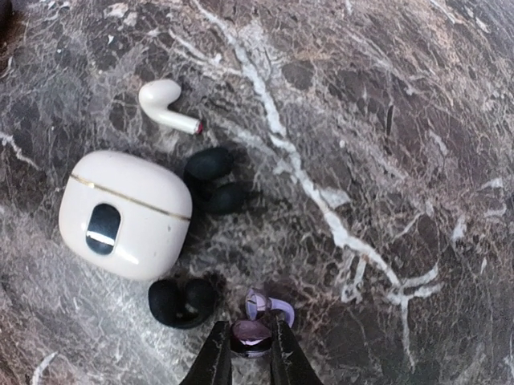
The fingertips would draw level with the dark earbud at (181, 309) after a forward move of 0.007 m.
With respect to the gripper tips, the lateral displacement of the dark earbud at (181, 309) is 0.027 m left.
